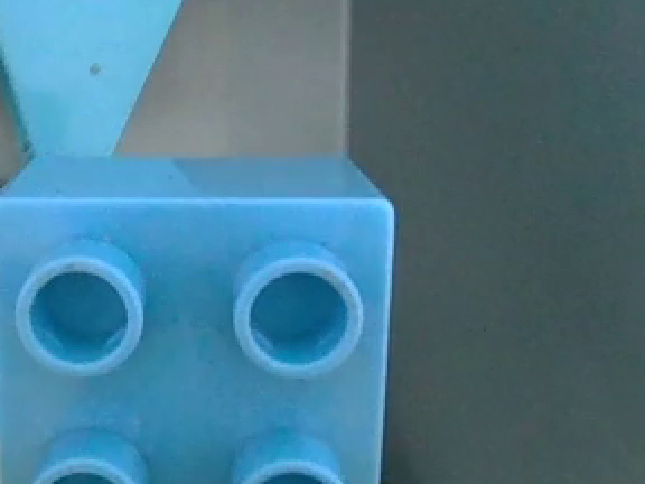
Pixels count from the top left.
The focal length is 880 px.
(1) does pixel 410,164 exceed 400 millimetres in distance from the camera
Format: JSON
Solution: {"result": false}
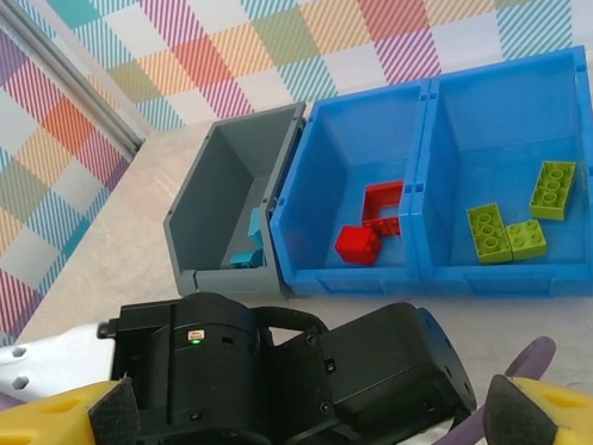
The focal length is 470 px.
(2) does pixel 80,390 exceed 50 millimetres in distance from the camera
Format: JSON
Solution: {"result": true}
